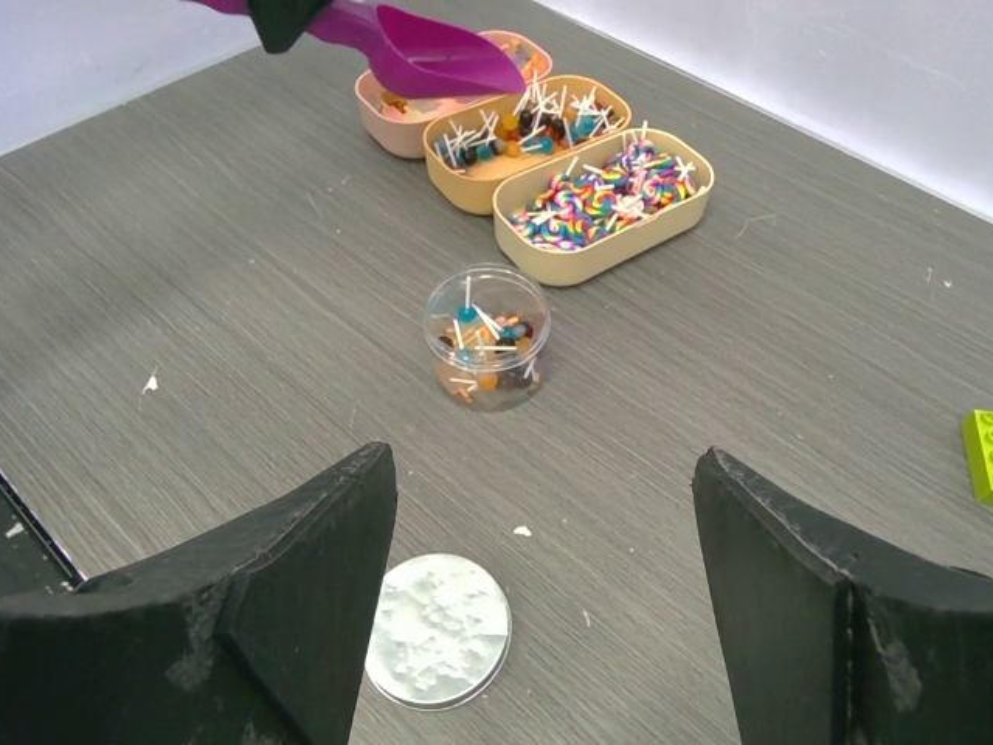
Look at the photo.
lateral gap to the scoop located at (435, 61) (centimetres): 7.6 left
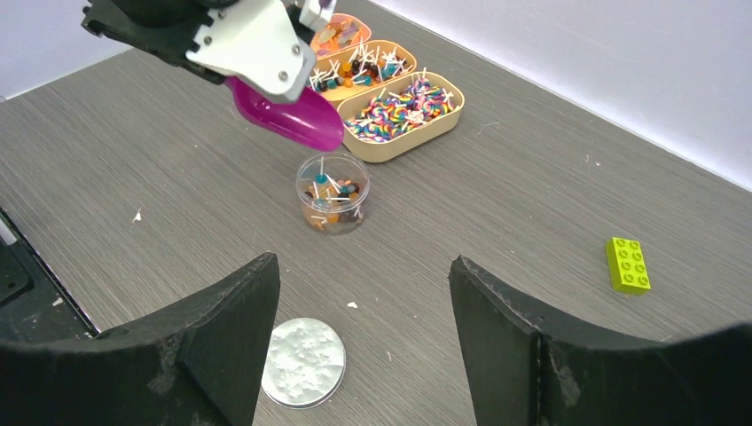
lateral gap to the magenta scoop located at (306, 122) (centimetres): 6.1 left
